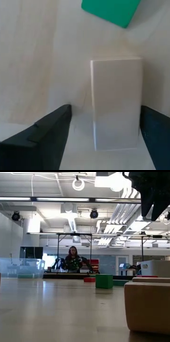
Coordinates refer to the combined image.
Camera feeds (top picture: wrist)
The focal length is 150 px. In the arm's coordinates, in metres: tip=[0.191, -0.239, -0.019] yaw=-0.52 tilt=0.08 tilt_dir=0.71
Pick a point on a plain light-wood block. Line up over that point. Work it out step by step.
Plain light-wood block: pixel (116, 102)
Where the gripper would land: (106, 113)
Offset right in the picture ≈ 0.004 m
Offset up in the picture ≈ 0.013 m
Picture right, in the arm's axes = (cos(yaw), sin(yaw)) = (cos(-0.52), sin(-0.52)) = (0.868, -0.497)
Picture up, in the arm's axes = (-sin(yaw), cos(yaw)) = (0.497, 0.868)
Move = offset right * picture right + offset up * picture up = 0.004 * (0.868, -0.497) + 0.013 * (0.497, 0.868) = (0.010, 0.009) m
New position = tip + move = (0.191, -0.239) + (0.010, 0.009) = (0.201, -0.230) m
Length of the move = sqrt(0.010^2 + 0.009^2) = 0.013 m
Lined up to begin with (within 0.02 m)? 0.013 < 0.02, so yes
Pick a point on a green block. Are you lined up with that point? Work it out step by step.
Green block: pixel (111, 11)
Where the gripper would land: (106, 113)
Offset right in the picture ≈ 0.000 m
Offset up in the picture ≈ 0.066 m
Picture right, in the arm's axes = (cos(yaw), sin(yaw)) = (cos(-0.52), sin(-0.52)) = (0.868, -0.497)
Picture up, in the arm's axes = (-sin(yaw), cos(yaw)) = (0.497, 0.868)
Move = offset right * picture right + offset up * picture up = 0.000 * (0.868, -0.497) + 0.066 * (0.497, 0.868) = (0.033, 0.057) m
New position = tip + move = (0.191, -0.239) + (0.033, 0.057) = (0.224, -0.182) m
Length of the move = sqrt(0.033^2 + 0.057^2) = 0.066 m
Lined up (within 0.02 m)? 0.066 >= 0.02, so no
